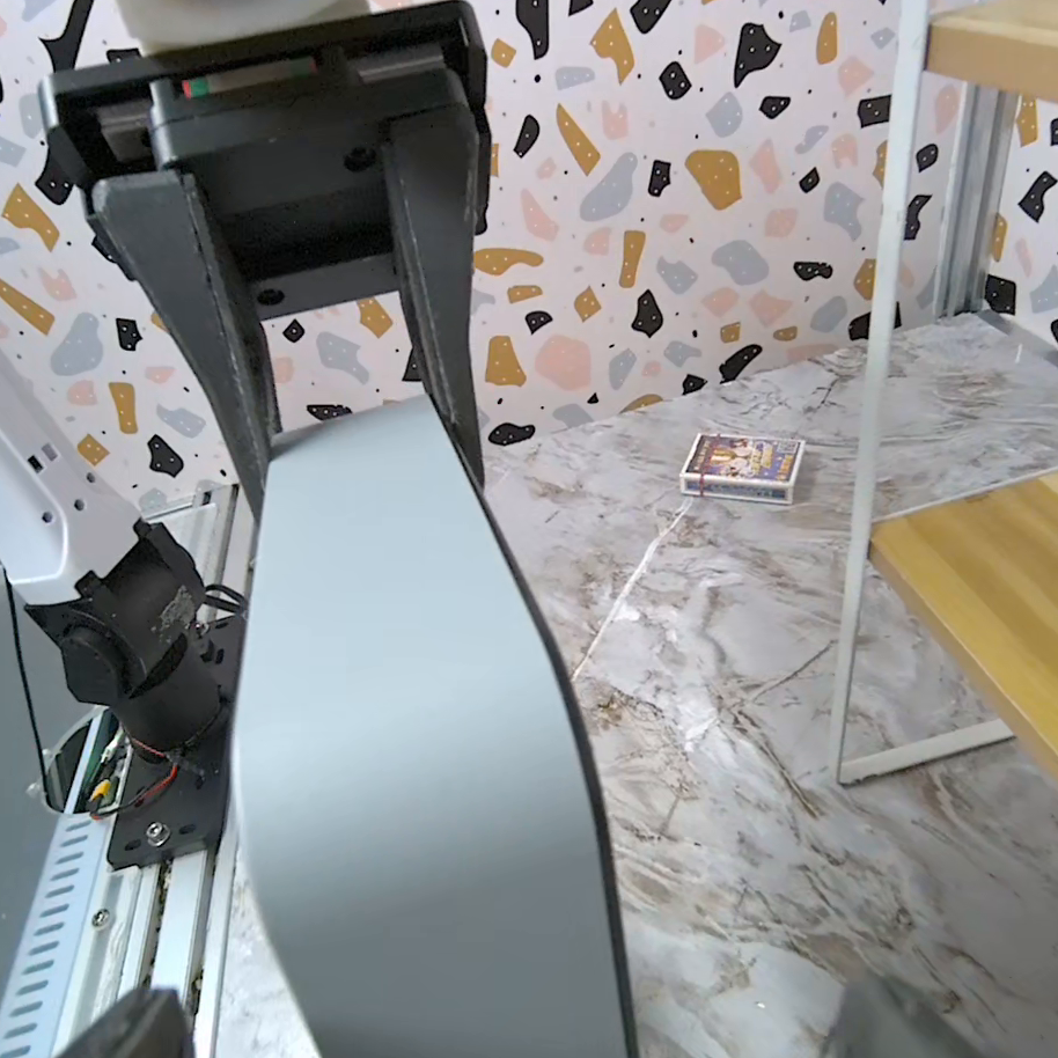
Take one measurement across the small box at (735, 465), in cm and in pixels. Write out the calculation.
Actual size ~ 8.7 cm
Edges: (688, 461), (798, 472)
Size in pixels = sqrt((798 - 688)**2 + (472 - 461)**2) = 111 px
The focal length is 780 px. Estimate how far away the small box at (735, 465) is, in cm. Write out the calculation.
Distance from the camera = focal length * actual size / size in pixels = 780 * 8.7 / 111 = 61.1 cm
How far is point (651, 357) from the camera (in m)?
0.806
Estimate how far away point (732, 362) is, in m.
0.826
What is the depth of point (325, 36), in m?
0.174
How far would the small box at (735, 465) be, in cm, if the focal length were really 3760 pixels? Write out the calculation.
Distance from the camera = focal length * actual size / size in pixels = 3760 * 8.7 / 111 = 294.7 cm
